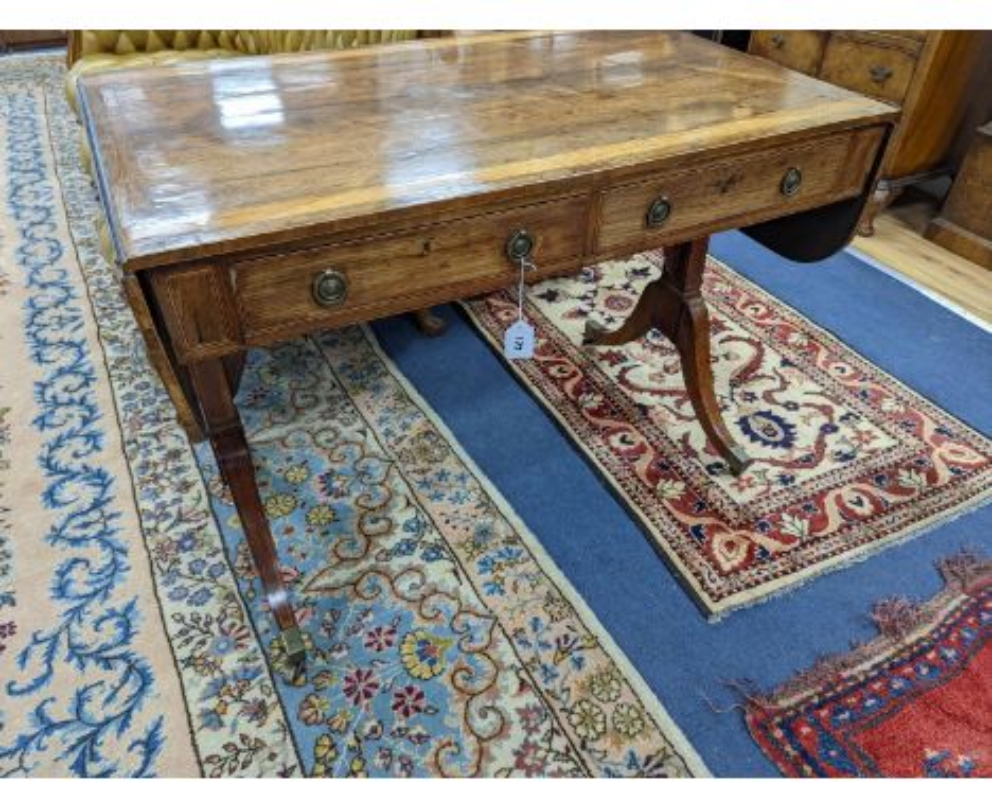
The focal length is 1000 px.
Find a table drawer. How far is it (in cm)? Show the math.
Pixel: (401, 270)
Edges: (240, 308), (583, 227)
Span in pixels = sqrt((583 - 240)^2 + (308 - 227)^2) = 352 px
Actual span ≈ 38.2 cm
Depth = focal length * actual span / span in pixels = 1000 * 38.2 / 352 = 108.5 cm
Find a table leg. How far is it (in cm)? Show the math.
Pixel: (244, 486)
Edges: (206, 361), (297, 662)
Span in pixels = sqrt((297 - 206)^2 + (662 - 361)^2) = 314 px
Actual span ≈ 40.2 cm
Depth = focal length * actual span / span in pixels = 1000 * 40.2 / 314 = 128.0 cm
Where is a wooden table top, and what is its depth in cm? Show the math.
Pixel: (418, 128)
Edges: (100, 166), (889, 109)
Span in pixels = sqrt((889 - 100)^2 + (166 - 109)^2) = 791 px
Actual span ≈ 95.3 cm
Depth = focal length * actual span / span in pixels = 1000 * 95.3 / 791 = 120.5 cm
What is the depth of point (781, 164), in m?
1.253
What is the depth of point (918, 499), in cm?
153.4
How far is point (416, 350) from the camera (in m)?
1.869
